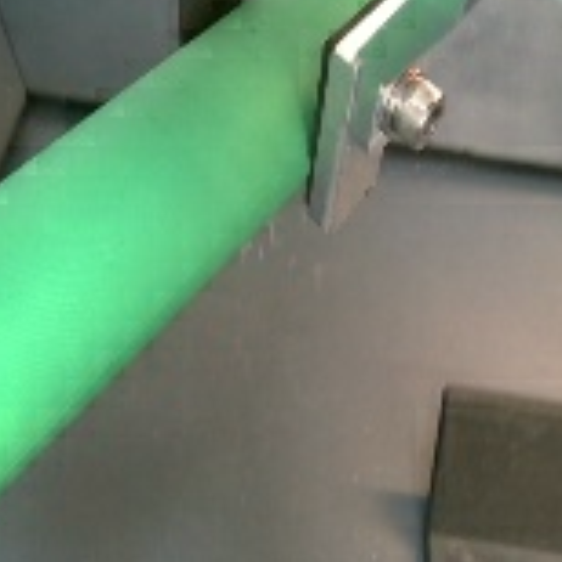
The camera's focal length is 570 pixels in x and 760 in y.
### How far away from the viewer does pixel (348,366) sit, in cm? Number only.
24.9

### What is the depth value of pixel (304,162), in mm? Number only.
148

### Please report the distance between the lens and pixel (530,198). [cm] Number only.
30.4

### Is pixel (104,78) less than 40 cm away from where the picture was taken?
yes

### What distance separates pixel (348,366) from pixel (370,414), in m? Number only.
0.018

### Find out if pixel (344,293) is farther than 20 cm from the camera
yes

